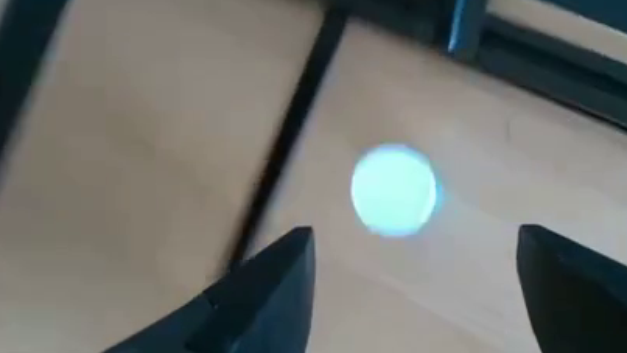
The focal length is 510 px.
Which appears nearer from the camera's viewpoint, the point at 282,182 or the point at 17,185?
the point at 282,182

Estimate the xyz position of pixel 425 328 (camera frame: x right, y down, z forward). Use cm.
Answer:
(4.8, 6.5, 21.1)

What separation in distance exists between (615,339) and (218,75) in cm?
22.3

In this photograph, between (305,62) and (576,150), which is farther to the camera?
(305,62)

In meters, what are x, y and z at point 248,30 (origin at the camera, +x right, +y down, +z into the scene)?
(-0.031, -0.072, 0.251)

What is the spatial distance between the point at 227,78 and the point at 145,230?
88 mm

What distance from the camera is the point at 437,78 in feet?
0.70

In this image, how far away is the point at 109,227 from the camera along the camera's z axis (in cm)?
27.4

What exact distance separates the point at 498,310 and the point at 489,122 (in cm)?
7.9

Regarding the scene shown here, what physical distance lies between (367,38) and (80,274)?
19.2 centimetres

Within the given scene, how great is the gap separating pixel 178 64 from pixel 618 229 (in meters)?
0.22

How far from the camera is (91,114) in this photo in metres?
0.28

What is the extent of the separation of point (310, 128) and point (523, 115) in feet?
0.32

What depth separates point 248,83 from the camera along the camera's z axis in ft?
0.82

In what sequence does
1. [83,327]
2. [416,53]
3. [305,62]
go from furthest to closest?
1. [83,327]
2. [305,62]
3. [416,53]

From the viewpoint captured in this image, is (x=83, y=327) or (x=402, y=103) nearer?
(x=402, y=103)

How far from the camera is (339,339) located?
22.4 centimetres

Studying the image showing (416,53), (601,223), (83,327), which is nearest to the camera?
(601,223)

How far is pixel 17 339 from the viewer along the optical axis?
29.0 cm

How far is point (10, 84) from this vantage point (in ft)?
1.00

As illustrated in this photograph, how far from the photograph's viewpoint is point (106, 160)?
0.28 metres

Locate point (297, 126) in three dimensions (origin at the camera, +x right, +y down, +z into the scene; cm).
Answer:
(-0.6, -2.4, 23.8)

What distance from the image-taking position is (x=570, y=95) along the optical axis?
181mm
